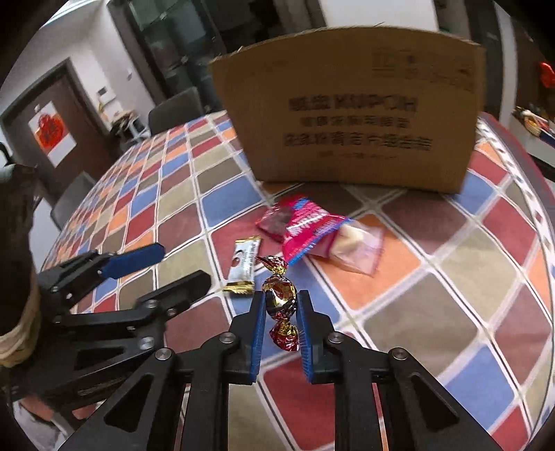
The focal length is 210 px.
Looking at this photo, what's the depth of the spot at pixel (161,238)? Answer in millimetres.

247 millimeters.

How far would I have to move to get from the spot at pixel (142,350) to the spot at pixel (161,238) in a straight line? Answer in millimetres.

213 millimeters.

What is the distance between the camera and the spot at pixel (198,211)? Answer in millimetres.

256 millimeters.

